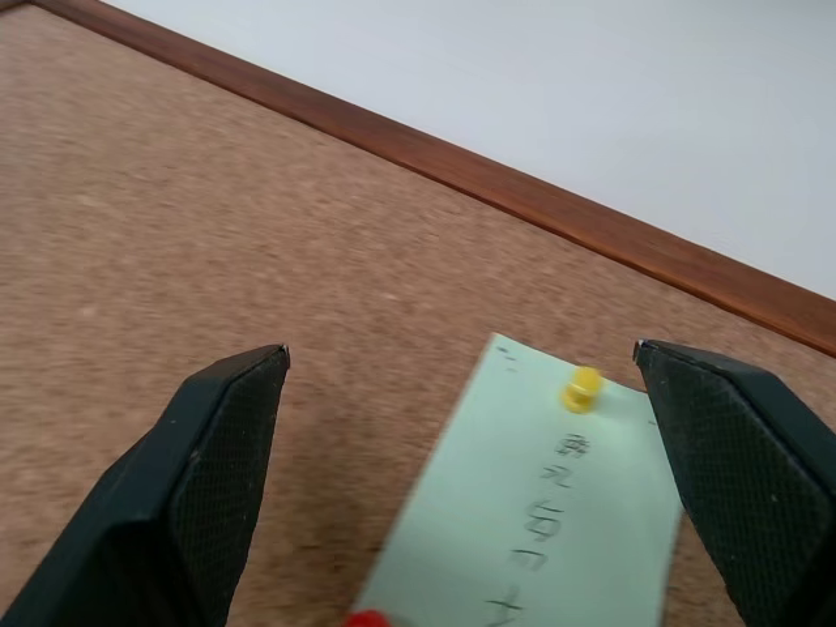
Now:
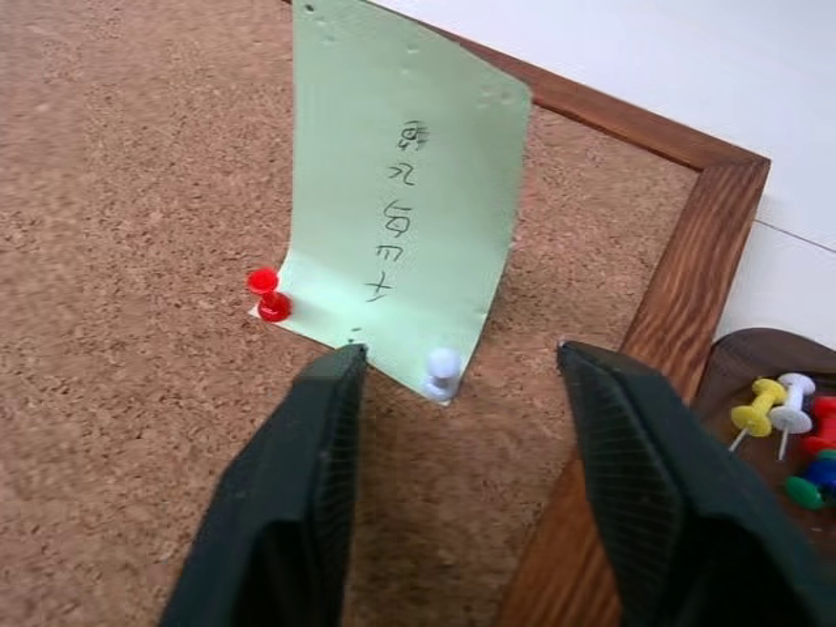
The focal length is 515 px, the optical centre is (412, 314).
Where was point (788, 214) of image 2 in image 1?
out of view
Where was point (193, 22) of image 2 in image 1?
[252, 179]
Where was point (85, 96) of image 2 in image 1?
[134, 291]
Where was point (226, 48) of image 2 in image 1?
[289, 214]
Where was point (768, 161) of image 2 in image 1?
out of view
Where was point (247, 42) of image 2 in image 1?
[312, 204]
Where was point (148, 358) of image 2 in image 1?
out of view
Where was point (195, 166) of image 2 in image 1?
hidden
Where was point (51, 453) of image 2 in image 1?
out of view
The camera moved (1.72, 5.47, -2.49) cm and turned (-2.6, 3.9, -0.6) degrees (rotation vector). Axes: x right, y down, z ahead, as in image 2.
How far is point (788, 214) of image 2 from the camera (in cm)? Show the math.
Same point in image 1: out of view, so can't triangulate
Depth by eye ≈ 16.9 cm
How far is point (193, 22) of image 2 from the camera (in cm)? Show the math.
Same point in image 1: (252, 179)
Lens distortion: small
Without the rotation = (252, 179) rotated by (2.6, -3.9, 0.6) degrees = (212, 148)
Parallax in y = 148 − 22 = 126 px
Pixels from centre = 148 − 314 = -166 px
Depth = (focal length × move down − pixels from centre × move ahead) / parallax = (515 × 5.47 − (-166) × (-2.49)) / 126 = (2817.05 − 413.34) / 126 = 2403.71 / 126 = 19.1 cm
